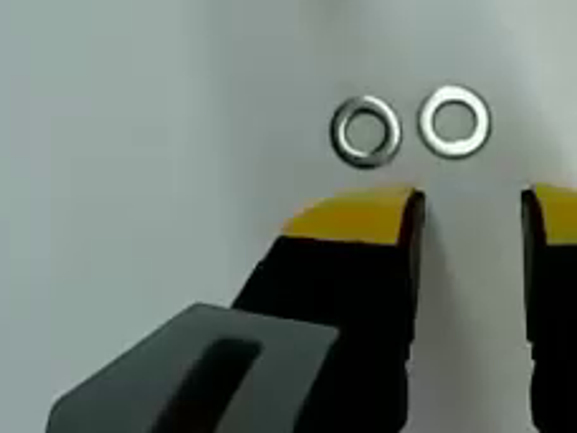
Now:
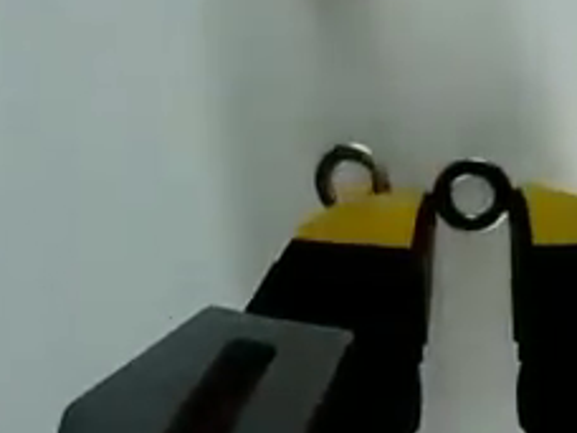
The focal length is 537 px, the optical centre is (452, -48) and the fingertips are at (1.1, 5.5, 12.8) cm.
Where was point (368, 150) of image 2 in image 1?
[377, 102]
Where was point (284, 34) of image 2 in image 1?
[275, 12]
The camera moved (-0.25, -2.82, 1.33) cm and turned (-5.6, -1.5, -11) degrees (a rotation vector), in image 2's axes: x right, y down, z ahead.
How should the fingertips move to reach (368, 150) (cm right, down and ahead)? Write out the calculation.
In image 1: (377, 102)
Lens distortion: significant, but it mostly cancels in the depth
Without the rotation = (377, 102) rotated by (5.6, 1.5, 11) degrees = (371, 31)
Shift in y = 31 - 150 = -119 px
Pixels from centre = 31 - (-48) = 79 px
Depth = (focal length · move down - pixels from centre · move ahead) / shift = (537 · (-2.82) - 79 · 1.33) / (-119) = (-1514.34 - 105.07) / (-119) = -1619.41 / (-119) = 13.6 cm
Right of the camera ≈ -2.3 cm
Down from the camera ≈ 5.3 cm
From the fingertips = (right, down, depth) - fingertips = (-2.3, 5.3, 13.6) - (1.1, 5.5, 12.8) = (-3.4, -0.2, 0.8) cm
If I closed now, would that point be between the fingertips? maybe
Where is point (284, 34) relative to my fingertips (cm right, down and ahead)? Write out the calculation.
In image 1: (275, 12)
Lens distortion: small
Without the rotation = (275, 12) rotated by (5.6, 1.5, 11) degrees = (288, -74)
Shift in y = -74 - 34 = -108 px
Pixels from centre = -74 - (-48) = -26 px
Depth = (focal length · move down - pixels from centre · move ahead) / shift = (537 · (-2.82) - (-26) · 1.33) / (-108) = (-1514.34 - (-34.58)) / (-108) = -1479.76 / (-108) = 13.7 cm
Right of the camera ≈ -4.5 cm
Down from the camera ≈ 2.2 cm
From the fingertips = (right, down, depth) - fingertips = (-4.5, 2.2, 13.7) - (1.1, 5.5, 12.8) = (-5.6, -3.3, 0.9) cm
If I closed now, would that point be between the fingertips? no
